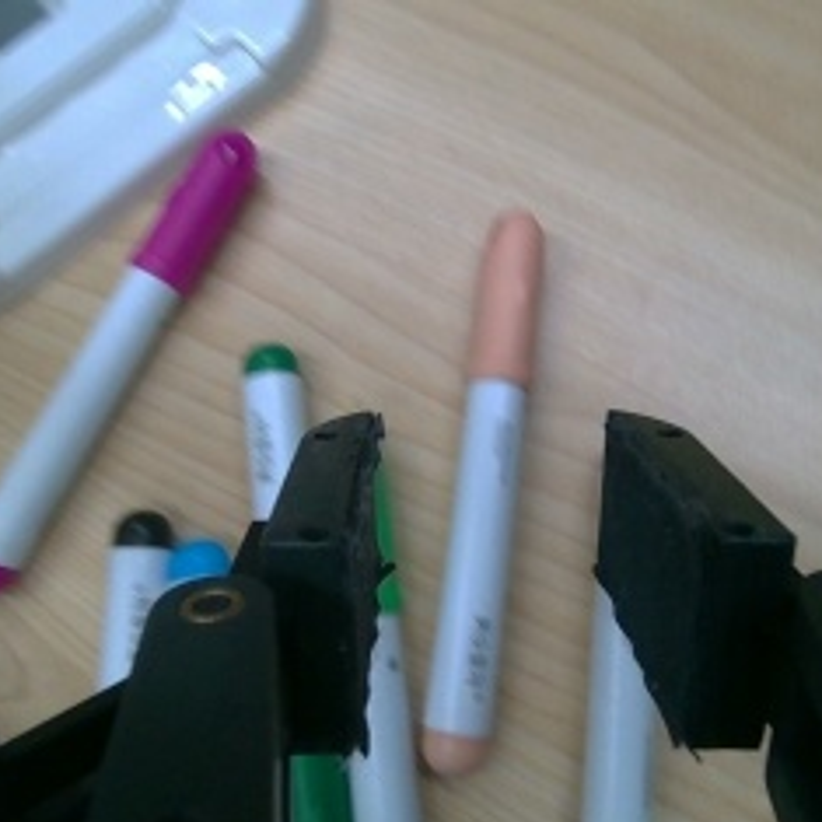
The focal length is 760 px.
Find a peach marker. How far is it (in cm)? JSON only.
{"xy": [470, 617], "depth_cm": 17.3}
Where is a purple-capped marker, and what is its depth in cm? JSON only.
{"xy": [166, 271], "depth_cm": 19.8}
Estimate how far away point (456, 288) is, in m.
0.206
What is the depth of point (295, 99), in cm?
22.4
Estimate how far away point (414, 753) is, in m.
0.171
